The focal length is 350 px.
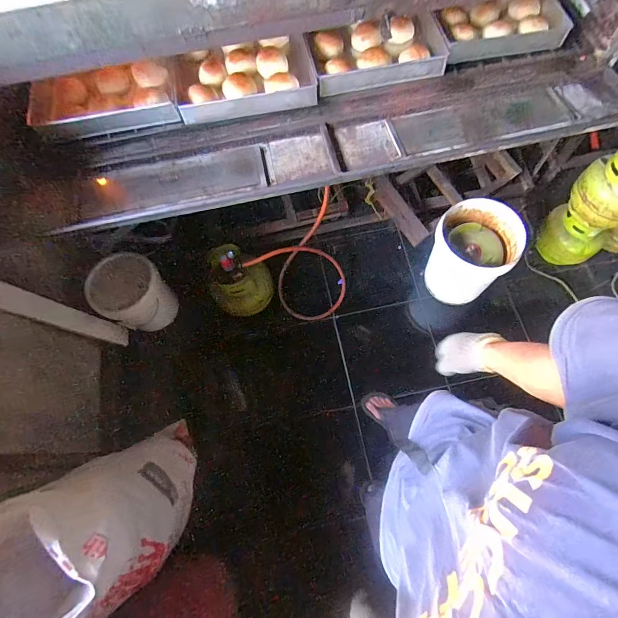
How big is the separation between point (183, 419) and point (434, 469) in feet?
4.12

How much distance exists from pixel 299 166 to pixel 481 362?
779 mm

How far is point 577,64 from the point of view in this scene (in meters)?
1.11

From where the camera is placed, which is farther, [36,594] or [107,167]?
[107,167]

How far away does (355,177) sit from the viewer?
1.05 m

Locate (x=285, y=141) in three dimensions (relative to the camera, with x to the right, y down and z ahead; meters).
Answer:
(-0.066, -0.510, 1.115)

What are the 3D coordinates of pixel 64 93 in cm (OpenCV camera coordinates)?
(-68.8, -60.9, 108.5)

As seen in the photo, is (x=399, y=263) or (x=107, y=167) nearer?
(x=107, y=167)

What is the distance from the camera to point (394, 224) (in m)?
1.55

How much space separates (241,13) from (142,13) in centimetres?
20.2

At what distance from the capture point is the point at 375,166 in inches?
40.87

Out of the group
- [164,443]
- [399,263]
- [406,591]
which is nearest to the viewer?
[406,591]

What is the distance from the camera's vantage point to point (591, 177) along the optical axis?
1.21 meters

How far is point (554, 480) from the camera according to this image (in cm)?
20.2

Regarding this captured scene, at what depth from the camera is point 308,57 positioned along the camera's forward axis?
1.04 metres

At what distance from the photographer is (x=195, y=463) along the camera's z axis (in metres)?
1.36

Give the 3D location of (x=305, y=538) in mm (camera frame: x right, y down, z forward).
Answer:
(-9, 889, 1324)

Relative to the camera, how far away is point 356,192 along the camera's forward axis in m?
1.58

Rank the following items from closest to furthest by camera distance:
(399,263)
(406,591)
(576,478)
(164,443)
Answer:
(576,478)
(406,591)
(164,443)
(399,263)

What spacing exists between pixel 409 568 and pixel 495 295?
154.5 centimetres

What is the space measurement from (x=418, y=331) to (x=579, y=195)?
2.671ft

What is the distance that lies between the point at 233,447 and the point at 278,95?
1.30m

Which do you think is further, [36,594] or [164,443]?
[164,443]
